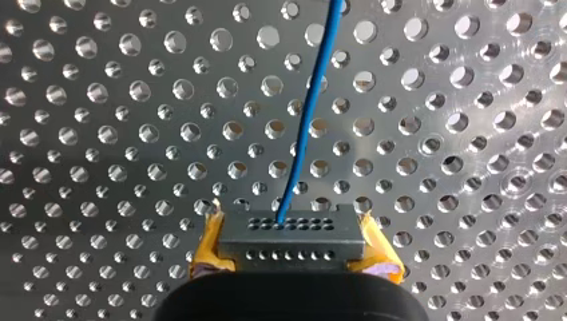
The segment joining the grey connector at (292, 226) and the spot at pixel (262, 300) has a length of 2 in.
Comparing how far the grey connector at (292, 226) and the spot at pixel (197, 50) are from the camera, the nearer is the grey connector at (292, 226).
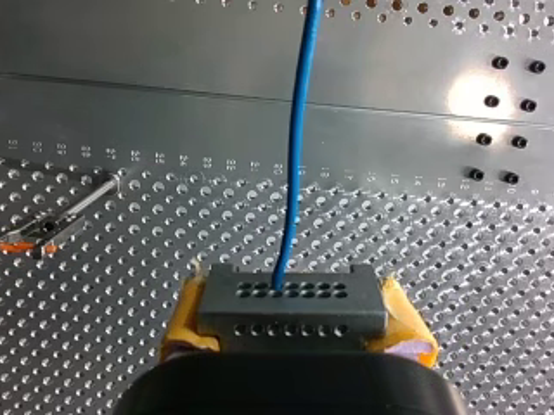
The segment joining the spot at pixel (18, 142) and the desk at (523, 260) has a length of 18 in.
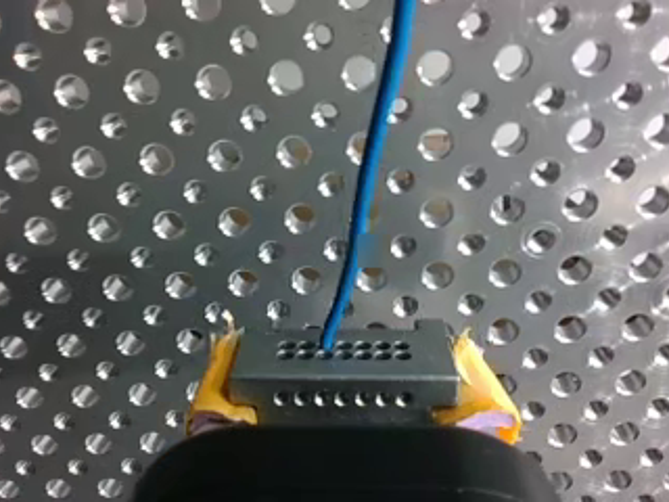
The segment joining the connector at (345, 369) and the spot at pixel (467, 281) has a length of 3 in.
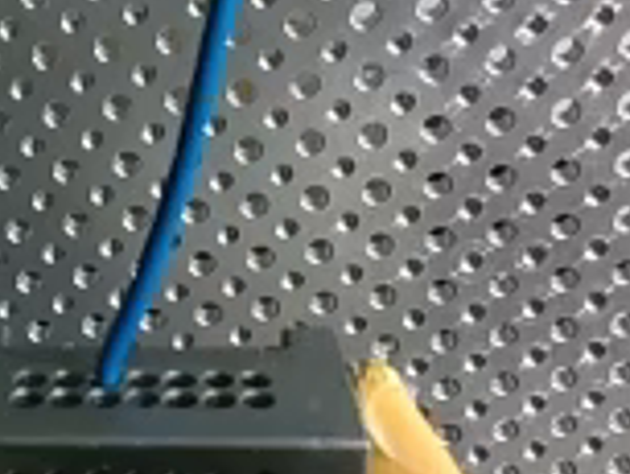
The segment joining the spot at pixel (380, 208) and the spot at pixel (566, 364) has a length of 4 in.
